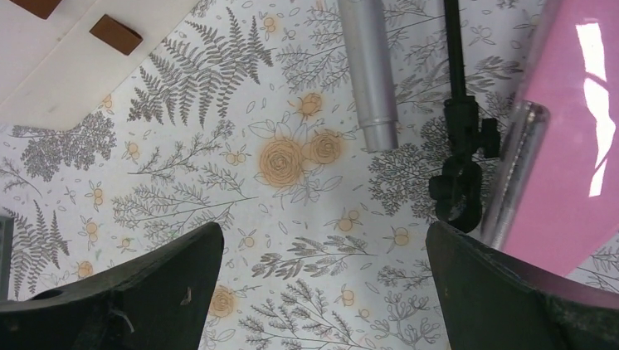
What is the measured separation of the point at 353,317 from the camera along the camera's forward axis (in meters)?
0.299

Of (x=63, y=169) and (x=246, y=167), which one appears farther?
(x=63, y=169)

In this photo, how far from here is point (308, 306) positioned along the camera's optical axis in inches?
12.19

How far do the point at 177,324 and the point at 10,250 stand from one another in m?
0.407

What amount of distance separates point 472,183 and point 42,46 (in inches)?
13.07

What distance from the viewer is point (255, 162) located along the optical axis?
0.323 meters

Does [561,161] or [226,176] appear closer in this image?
[561,161]

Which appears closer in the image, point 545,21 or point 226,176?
point 545,21

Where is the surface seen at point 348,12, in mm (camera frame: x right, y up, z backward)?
(30, 124, -276)

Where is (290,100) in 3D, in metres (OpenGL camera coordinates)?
(-0.016, 0.064, -0.315)

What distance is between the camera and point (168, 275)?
9.9 cm

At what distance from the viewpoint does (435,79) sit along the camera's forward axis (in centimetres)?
28.3

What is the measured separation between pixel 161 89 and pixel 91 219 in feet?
0.493

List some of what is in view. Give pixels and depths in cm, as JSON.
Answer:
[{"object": "pink case", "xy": [589, 123], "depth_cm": 18.6}, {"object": "silver tube", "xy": [367, 65], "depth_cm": 27.0}]

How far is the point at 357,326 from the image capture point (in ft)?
0.978

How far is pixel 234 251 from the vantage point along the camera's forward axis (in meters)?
0.328

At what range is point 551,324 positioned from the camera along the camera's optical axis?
6.4 centimetres

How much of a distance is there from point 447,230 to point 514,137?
0.410 feet
